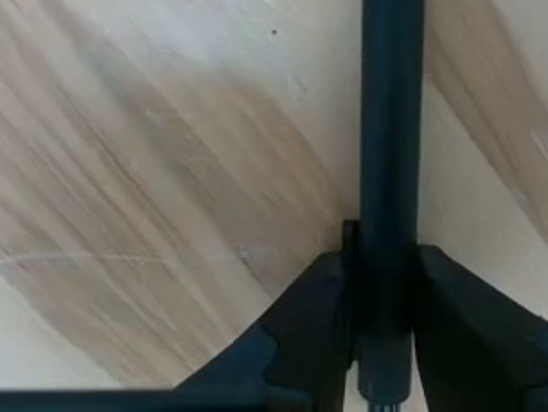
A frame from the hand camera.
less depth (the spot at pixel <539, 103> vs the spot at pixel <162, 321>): the spot at pixel <539, 103>
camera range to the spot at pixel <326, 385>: 63 mm
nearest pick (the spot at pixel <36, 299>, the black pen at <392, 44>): the black pen at <392, 44>
